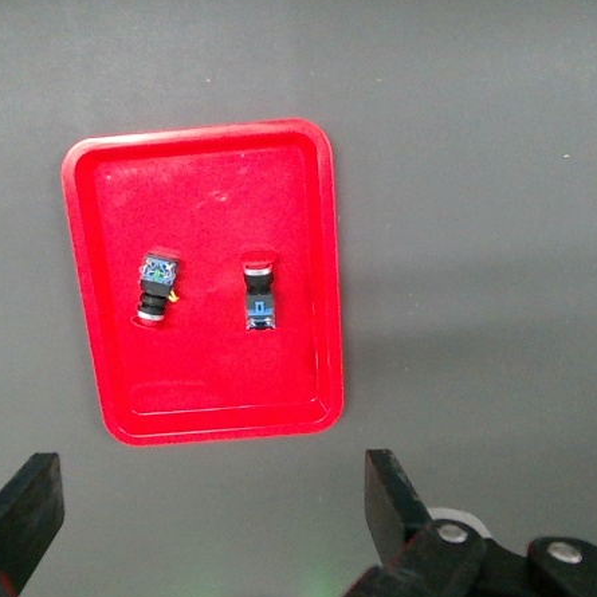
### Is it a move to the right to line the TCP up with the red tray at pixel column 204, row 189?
nope

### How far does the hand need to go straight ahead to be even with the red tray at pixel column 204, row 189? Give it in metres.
approximately 0.388 m

